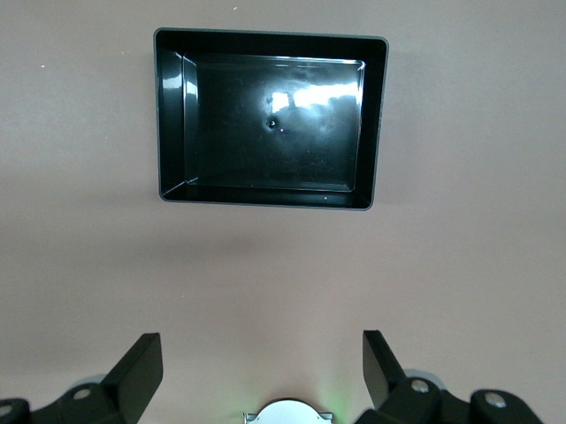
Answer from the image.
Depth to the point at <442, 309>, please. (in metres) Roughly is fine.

That's 0.66 metres.

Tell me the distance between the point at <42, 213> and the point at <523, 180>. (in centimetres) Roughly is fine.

About 87 centimetres.

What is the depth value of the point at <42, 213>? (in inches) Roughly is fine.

Estimated at 25 inches.

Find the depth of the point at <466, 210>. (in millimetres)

Depth: 609 millimetres.

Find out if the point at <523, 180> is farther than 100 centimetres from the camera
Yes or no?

No

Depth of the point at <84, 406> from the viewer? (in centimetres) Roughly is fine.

Its depth is about 10 centimetres.

